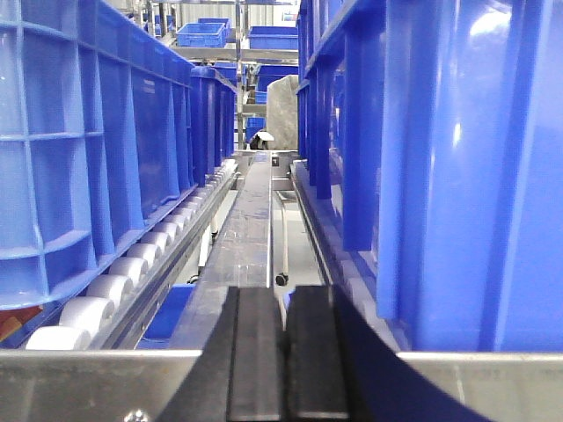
### Estimate the distance from the camera to the close blue bin at x=458, y=167. Report lengths in cm. Just the number.
17.5

### How long would a straight line from the surface at x=470, y=95 to the surface at x=414, y=326 be in cm? Just the number.
10.4

### Tell me the distance from the viewpoint to the surface at x=538, y=83. Report lengths in cm. Just the number.
15.9

### distance camera the surface at x=470, y=95
Report lengths in cm. Just the number.
16.8

### distance from camera to the surface at x=79, y=70 in cm? Just the number.
23.9

### For my depth test, please say which of the surface at x=519, y=157 and the surface at x=334, y=228 is the farther object.
surface at x=334, y=228

